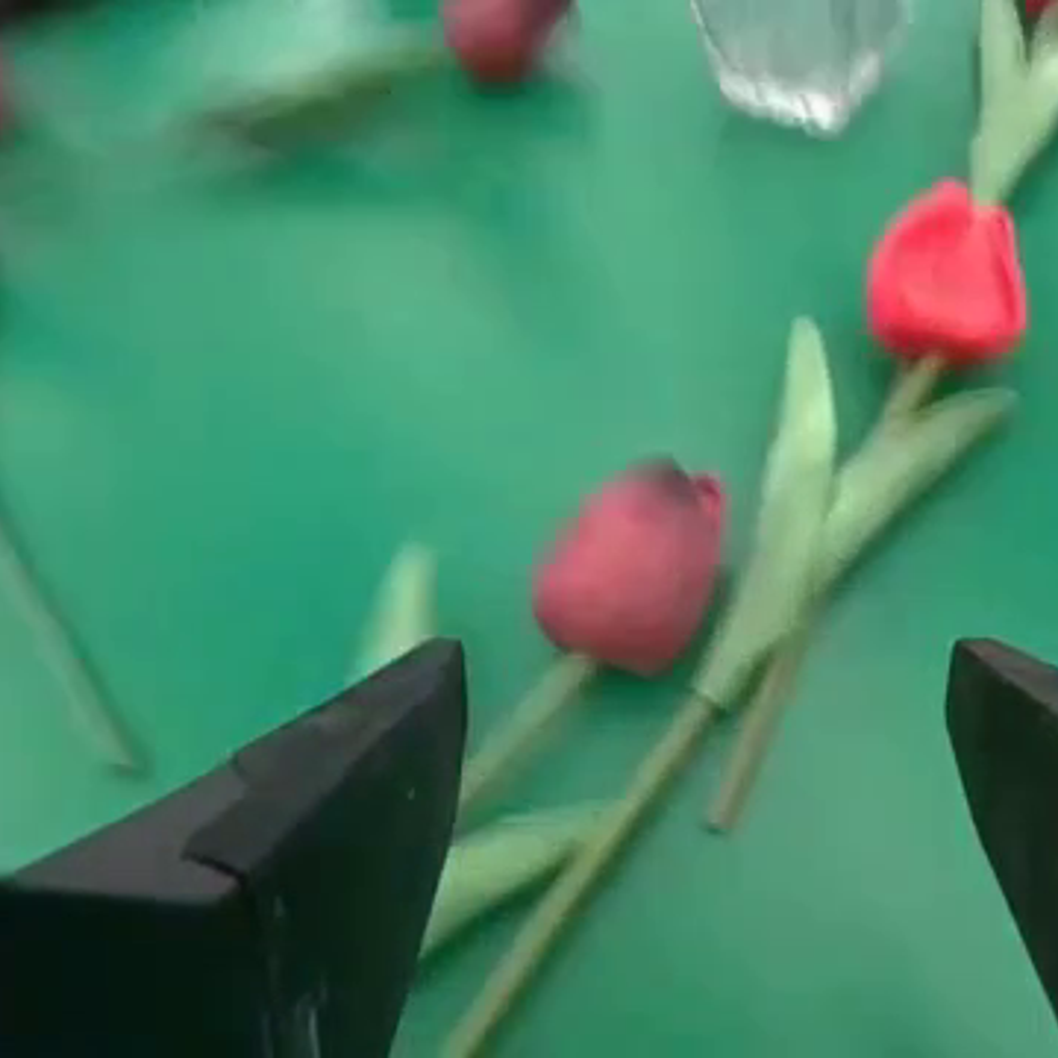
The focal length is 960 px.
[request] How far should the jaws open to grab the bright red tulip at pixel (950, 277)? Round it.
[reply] roughly 4 centimeters
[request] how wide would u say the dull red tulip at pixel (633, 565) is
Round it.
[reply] roughly 3 centimeters
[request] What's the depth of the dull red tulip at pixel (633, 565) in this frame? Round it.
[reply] roughly 19 centimeters
